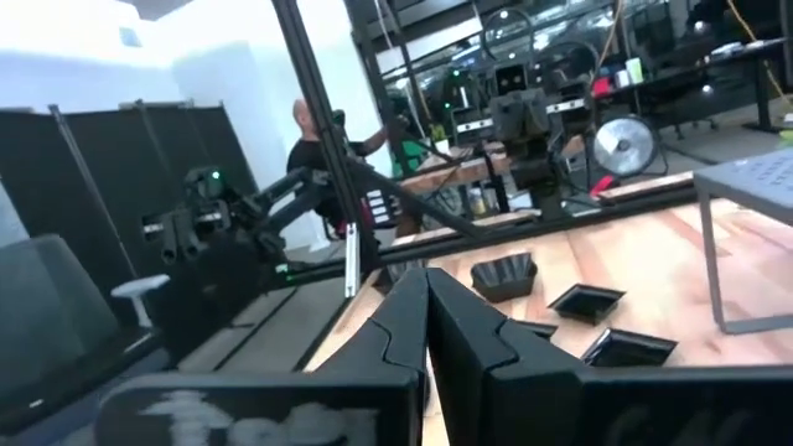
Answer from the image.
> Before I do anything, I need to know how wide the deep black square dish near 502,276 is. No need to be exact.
8 centimetres
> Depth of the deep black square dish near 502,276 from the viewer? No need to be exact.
55 centimetres
